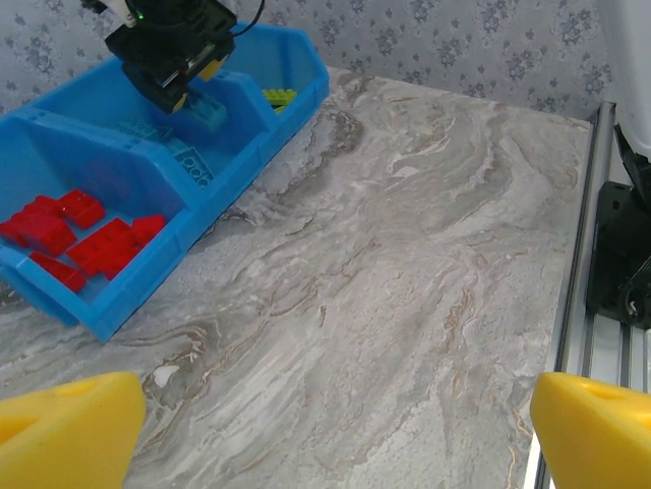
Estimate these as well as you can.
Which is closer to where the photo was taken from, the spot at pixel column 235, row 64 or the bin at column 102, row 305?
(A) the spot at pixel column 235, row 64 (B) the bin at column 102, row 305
(B)
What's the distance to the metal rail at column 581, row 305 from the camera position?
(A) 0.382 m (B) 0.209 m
(A)
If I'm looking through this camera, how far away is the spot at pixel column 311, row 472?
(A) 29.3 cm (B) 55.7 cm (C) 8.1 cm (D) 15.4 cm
(A)
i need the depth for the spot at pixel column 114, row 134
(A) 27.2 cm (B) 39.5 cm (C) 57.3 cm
(B)
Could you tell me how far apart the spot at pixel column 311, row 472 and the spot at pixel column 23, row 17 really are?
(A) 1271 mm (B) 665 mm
(B)
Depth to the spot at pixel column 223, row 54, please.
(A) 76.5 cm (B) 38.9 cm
(B)
